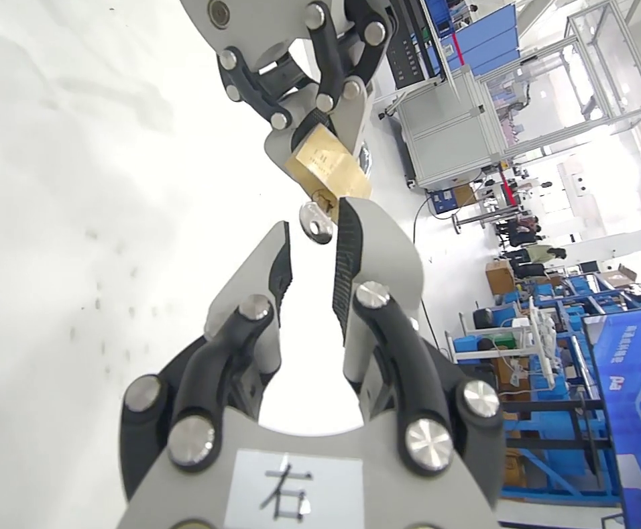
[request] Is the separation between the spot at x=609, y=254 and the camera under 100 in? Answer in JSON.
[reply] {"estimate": false}
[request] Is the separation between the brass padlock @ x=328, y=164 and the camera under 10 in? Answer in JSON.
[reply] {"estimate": true}
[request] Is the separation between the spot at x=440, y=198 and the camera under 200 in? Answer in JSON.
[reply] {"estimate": true}
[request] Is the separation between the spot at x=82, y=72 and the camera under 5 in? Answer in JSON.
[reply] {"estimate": false}
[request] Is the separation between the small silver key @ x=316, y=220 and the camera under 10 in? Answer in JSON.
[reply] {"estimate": true}
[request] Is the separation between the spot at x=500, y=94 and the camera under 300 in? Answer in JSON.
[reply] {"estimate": true}
